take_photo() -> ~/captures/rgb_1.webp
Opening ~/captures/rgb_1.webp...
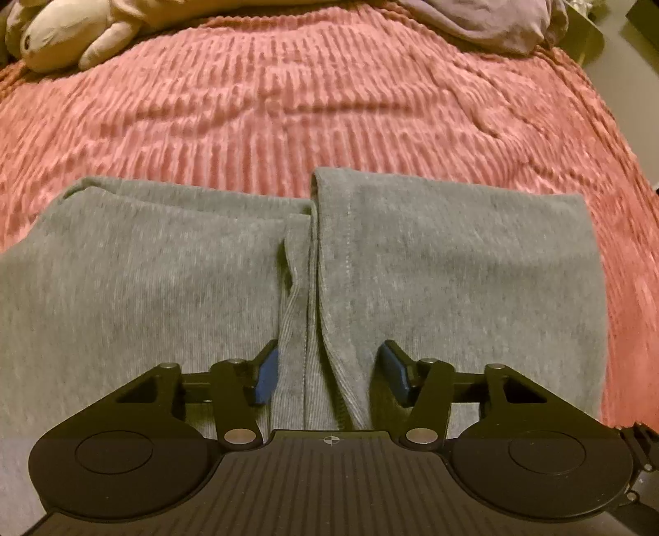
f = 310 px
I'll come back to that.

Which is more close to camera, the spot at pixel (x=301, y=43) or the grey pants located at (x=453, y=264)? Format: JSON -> {"estimate": "grey pants located at (x=453, y=264)"}
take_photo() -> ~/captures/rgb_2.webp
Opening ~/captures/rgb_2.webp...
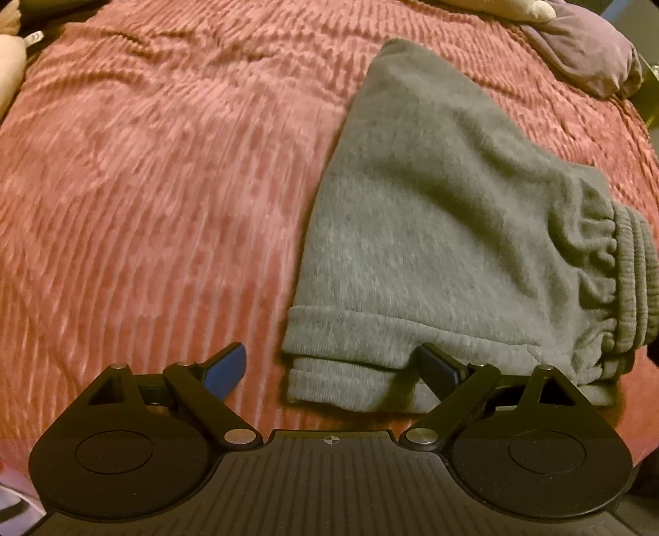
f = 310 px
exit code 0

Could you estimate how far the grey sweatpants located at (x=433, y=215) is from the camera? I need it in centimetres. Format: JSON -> {"estimate_cm": 17.9}
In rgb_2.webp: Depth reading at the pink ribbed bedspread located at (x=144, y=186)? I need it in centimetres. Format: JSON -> {"estimate_cm": 19.6}
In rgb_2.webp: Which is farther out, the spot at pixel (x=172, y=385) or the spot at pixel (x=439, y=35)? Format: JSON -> {"estimate": "spot at pixel (x=439, y=35)"}
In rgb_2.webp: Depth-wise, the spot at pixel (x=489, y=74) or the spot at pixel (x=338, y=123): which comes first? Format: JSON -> {"estimate": "spot at pixel (x=338, y=123)"}
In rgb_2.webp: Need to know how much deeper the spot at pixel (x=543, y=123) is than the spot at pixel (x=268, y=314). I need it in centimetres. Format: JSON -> {"estimate_cm": 13.3}
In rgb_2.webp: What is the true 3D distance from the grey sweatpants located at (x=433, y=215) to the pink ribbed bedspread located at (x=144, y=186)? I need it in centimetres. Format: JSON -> {"estimate_cm": 20.6}
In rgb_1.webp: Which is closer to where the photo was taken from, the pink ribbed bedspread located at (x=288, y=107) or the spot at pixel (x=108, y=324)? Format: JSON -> {"estimate": "spot at pixel (x=108, y=324)"}
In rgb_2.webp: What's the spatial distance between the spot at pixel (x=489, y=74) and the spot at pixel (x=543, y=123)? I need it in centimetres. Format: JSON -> {"estimate_cm": 10.3}
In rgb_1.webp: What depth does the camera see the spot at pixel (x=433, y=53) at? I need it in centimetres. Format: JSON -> {"estimate_cm": 32.4}
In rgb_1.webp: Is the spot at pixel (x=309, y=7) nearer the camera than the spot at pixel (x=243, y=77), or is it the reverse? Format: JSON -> {"estimate": "spot at pixel (x=243, y=77)"}
